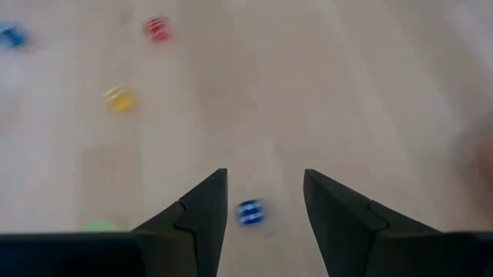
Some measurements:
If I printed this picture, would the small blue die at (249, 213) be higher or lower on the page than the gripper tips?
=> Lower.
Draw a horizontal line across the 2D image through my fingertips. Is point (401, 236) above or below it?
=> Below.
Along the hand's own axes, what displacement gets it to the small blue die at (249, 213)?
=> 8 mm left / 45 mm down / 35 mm forward.
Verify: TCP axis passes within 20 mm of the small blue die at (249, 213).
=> No.
